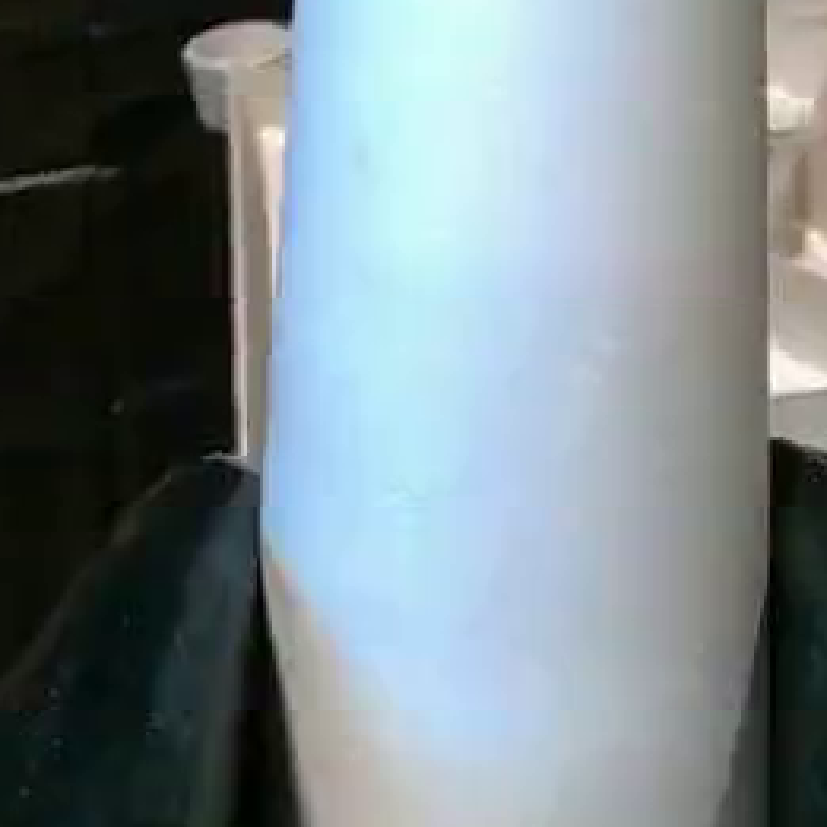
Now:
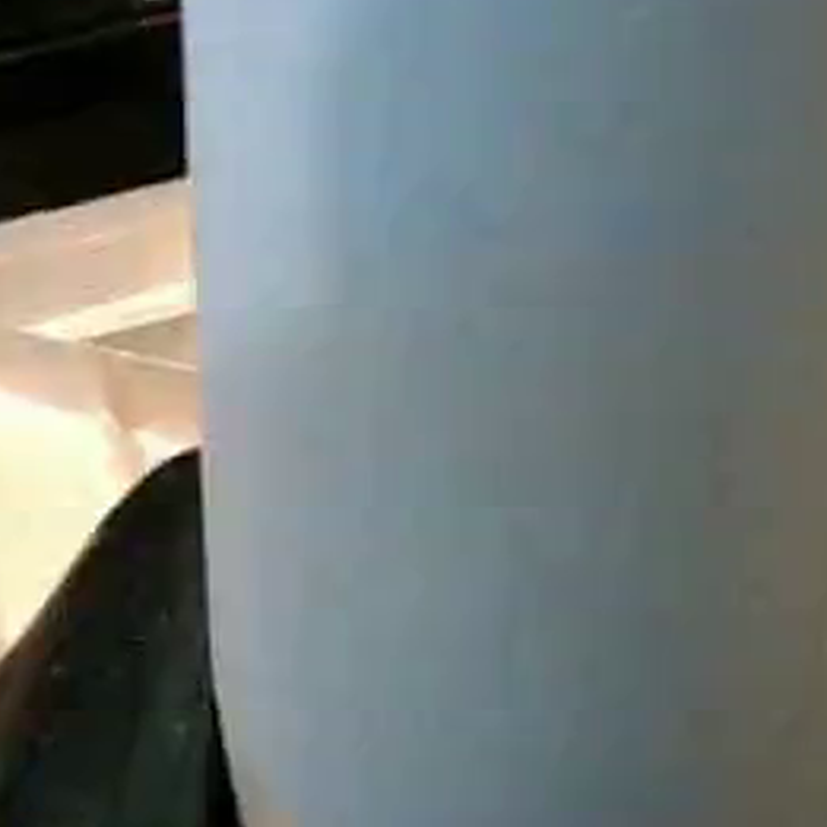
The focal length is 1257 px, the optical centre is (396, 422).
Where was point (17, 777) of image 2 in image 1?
on the gripper
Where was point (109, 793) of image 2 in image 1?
on the gripper
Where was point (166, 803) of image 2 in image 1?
on the gripper
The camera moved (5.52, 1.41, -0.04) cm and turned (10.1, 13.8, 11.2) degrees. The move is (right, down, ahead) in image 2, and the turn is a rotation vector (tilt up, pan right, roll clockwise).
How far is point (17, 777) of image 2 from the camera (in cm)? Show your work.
Same point in image 1: it moves with the camera, so can't triangulate
Estimated depth ≈ 6.1 cm
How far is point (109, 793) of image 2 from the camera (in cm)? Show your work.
Same point in image 1: it moves with the camera, so can't triangulate
Estimated depth ≈ 6.0 cm
